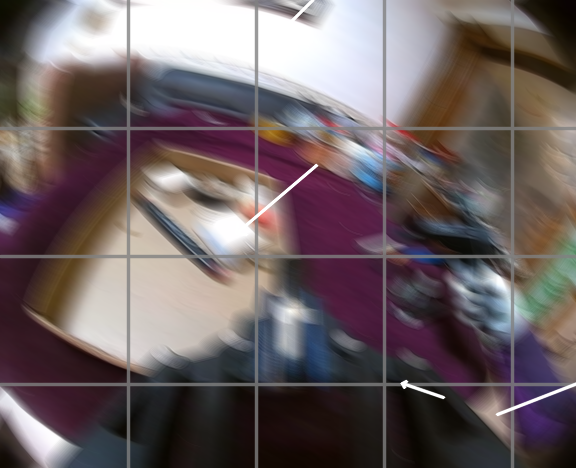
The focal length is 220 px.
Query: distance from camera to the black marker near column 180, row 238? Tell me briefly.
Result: 19.9 centimetres from the camera.
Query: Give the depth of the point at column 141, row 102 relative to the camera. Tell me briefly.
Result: It's about 104.3 centimetres away.
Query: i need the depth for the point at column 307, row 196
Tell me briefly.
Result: I'd say 42.6 centimetres.
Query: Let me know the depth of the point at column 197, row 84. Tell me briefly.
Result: Around 112.4 centimetres.
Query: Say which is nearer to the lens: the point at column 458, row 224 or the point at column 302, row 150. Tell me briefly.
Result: The point at column 458, row 224.
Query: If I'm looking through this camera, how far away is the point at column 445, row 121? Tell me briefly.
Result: Around 116.3 centimetres.
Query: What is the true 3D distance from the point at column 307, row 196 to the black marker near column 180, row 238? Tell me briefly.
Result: About 28.2 centimetres apart.
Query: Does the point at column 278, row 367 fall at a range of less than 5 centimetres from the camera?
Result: No.
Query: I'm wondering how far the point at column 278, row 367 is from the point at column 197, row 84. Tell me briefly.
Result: Approximately 165.6 centimetres.
